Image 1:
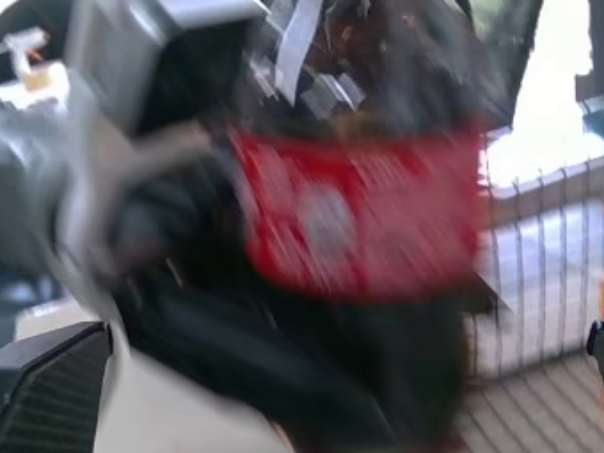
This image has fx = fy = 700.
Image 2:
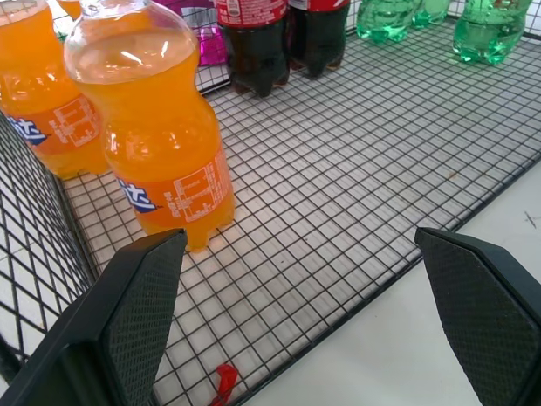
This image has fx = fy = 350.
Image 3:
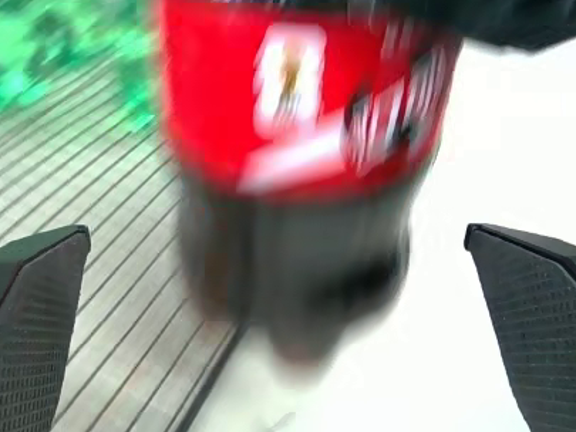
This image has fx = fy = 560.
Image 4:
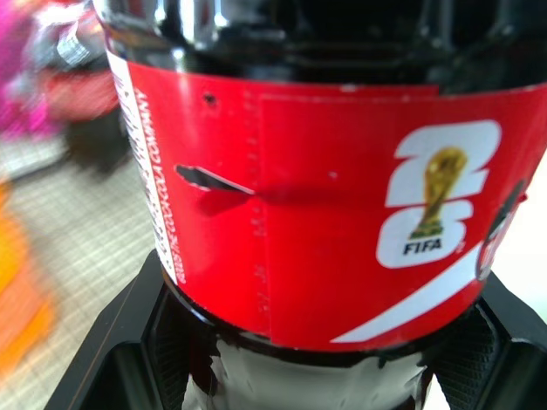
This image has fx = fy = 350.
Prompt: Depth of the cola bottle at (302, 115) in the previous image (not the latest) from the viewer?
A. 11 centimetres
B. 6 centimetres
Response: A.

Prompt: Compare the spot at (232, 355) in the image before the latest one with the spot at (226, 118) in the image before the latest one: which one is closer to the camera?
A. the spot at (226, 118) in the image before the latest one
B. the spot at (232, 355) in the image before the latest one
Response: A.

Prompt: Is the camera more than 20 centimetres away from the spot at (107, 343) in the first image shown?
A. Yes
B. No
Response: B.

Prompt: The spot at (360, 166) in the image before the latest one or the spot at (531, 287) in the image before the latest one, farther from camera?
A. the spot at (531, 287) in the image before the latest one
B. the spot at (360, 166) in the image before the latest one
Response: B.

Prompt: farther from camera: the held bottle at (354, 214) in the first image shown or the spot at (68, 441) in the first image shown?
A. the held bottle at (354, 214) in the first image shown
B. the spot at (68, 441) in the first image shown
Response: A.

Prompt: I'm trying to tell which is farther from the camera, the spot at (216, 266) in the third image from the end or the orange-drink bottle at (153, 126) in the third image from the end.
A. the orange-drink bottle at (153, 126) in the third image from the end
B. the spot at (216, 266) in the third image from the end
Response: B.

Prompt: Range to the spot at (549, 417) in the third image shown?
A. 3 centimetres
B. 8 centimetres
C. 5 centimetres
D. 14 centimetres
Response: B.

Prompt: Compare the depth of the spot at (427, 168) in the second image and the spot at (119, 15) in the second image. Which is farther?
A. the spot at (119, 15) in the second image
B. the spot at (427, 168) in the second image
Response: B.

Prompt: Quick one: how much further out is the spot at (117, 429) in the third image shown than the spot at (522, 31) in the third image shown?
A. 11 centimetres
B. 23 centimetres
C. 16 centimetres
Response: A.

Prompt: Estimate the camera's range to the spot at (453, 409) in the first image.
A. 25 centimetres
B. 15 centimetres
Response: B.

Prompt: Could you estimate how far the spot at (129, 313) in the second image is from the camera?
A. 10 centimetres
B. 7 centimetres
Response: B.

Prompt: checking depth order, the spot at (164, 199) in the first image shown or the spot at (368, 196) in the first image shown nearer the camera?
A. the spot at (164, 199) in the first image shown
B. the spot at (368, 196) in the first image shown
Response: B.

